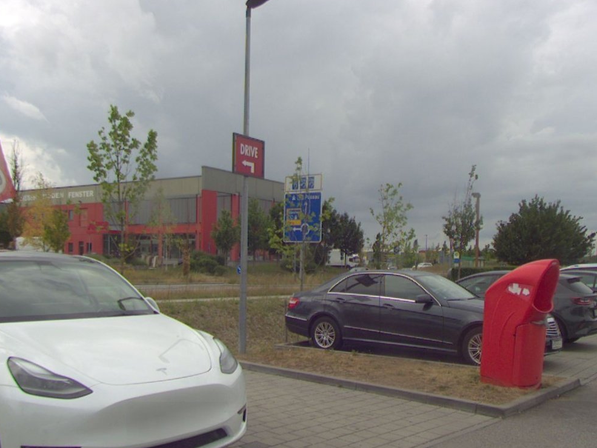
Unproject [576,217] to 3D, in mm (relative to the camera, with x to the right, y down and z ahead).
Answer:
(24011, -490, 53549)

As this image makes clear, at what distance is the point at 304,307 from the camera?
36.4 feet

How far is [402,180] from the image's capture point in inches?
917

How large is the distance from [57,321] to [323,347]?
269 inches

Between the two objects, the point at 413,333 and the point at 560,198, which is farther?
the point at 560,198

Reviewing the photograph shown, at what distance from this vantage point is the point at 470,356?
357 inches

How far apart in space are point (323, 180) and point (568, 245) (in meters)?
29.6

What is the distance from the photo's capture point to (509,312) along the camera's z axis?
723 cm

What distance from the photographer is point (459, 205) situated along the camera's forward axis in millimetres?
29930

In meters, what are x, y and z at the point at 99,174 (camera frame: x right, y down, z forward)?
(-4.35, -1.04, 13.05)

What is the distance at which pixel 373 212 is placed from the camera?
2286 centimetres

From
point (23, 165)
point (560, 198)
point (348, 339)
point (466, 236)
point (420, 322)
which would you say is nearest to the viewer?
point (420, 322)

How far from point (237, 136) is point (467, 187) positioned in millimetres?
22059

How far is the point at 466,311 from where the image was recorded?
921 centimetres

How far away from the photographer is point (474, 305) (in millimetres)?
9242

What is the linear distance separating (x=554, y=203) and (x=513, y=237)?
12.6ft

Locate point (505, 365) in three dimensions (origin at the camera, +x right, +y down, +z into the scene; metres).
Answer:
(2.46, 1.63, 7.21)

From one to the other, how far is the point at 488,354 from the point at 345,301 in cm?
353

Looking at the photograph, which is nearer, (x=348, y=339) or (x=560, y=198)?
(x=348, y=339)

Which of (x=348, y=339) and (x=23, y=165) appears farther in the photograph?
(x=23, y=165)

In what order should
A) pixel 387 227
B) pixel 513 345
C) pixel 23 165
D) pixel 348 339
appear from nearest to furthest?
pixel 513 345
pixel 348 339
pixel 23 165
pixel 387 227

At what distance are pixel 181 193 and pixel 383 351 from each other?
71.1 metres

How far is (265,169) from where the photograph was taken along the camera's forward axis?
10741 mm
